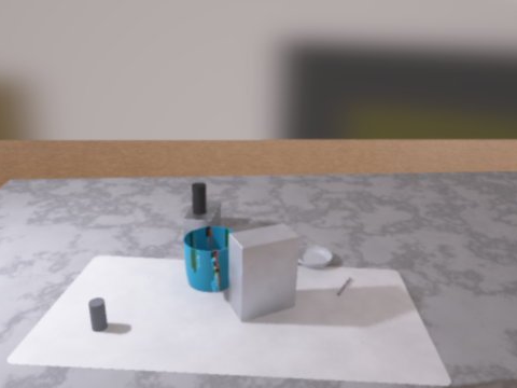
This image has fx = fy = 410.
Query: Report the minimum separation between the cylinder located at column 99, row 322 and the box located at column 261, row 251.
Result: 0.182 m.
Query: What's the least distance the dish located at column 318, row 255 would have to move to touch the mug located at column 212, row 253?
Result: 0.119 m.
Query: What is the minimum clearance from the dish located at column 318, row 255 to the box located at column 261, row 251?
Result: 0.085 m.
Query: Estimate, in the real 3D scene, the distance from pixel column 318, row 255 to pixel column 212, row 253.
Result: 0.244 m.
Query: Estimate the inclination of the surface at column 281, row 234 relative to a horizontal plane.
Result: 1°.
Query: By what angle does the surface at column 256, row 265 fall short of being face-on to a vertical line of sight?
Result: 90°.
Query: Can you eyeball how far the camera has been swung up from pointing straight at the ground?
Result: 69°.
